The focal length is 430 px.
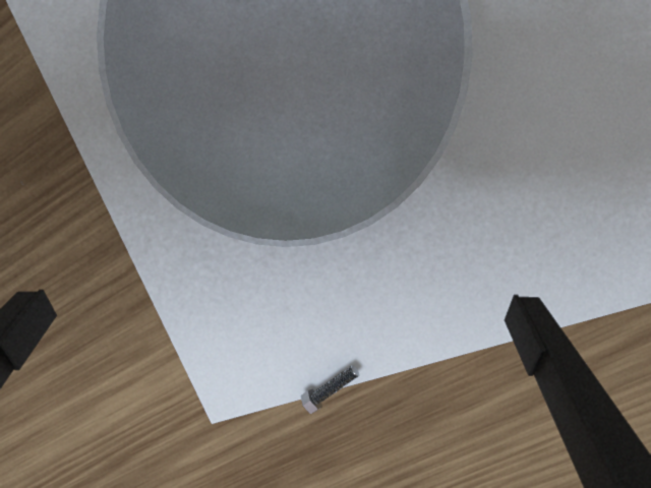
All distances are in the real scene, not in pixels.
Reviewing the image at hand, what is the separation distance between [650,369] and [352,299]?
0.18m

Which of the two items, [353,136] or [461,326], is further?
[461,326]

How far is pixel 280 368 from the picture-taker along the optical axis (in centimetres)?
26.7

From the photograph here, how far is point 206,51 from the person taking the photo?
215 mm

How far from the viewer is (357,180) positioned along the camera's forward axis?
0.21 meters

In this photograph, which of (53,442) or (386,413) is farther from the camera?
(53,442)

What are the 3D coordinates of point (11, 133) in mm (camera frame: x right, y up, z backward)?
(-181, 64, -246)

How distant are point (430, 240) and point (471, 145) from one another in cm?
5.4

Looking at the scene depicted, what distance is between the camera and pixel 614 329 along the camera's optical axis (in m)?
0.24

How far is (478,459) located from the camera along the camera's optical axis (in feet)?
0.89

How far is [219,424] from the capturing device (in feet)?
0.93

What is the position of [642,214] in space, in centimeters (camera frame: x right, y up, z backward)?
(16.6, 1.6, -22.4)

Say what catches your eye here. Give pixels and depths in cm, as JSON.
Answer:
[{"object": "bowl", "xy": [285, 106], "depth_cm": 22.3}, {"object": "bolt", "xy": [328, 389], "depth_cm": 25.7}]

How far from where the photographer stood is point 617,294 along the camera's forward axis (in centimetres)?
23.5

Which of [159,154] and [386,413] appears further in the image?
[386,413]

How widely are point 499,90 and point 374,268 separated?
113 millimetres

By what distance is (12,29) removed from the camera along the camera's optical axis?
0.23m

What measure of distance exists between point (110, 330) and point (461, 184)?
23.2 cm
